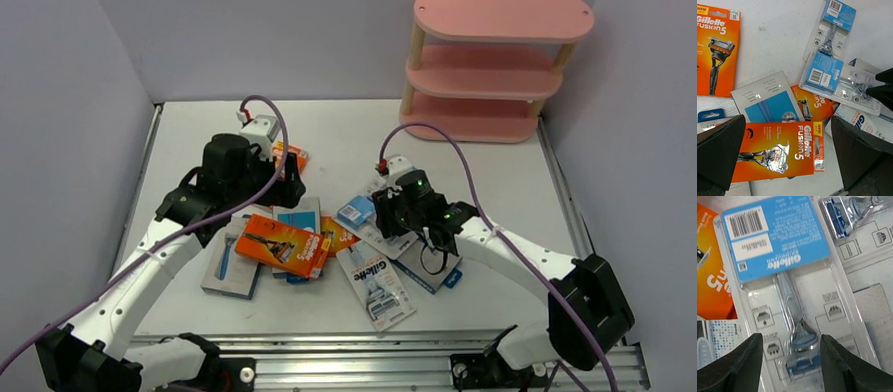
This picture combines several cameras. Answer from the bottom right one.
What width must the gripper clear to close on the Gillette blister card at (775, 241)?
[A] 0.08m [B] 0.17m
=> [A] 0.08m
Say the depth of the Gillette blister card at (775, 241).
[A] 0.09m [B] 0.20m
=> [B] 0.20m
